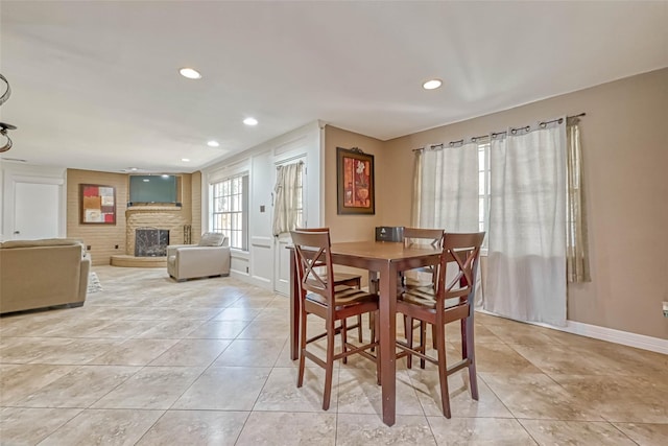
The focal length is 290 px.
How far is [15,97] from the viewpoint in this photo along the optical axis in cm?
290

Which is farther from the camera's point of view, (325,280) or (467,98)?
(467,98)

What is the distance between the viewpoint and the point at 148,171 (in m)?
7.32

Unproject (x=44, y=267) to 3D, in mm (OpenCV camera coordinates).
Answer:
(-3365, 521, 3365)

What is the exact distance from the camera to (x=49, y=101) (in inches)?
119

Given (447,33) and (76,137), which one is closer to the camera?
(447,33)

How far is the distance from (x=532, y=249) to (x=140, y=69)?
3.96 meters

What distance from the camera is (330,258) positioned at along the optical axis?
166 cm

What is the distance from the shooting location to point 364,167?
14.0ft

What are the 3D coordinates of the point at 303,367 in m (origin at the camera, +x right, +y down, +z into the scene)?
(-0.20, 0.92, 1.84)

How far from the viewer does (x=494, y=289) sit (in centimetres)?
326

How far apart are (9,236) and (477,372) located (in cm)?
904

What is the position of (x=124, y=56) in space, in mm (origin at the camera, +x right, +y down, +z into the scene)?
(-1585, -1257, 2193)

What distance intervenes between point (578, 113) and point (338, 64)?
235 centimetres

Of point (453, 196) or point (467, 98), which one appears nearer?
point (467, 98)

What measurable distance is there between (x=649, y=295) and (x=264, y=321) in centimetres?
349

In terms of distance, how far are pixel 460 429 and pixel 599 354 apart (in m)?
1.71

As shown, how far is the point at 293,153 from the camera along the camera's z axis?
162 inches

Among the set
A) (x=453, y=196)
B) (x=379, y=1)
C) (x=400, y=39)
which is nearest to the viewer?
(x=379, y=1)

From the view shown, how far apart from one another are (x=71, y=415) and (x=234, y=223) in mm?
4357

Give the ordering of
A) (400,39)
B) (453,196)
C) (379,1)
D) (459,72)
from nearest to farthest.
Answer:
1. (379,1)
2. (400,39)
3. (459,72)
4. (453,196)

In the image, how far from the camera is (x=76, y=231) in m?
7.01

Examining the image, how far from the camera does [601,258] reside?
2.65 metres
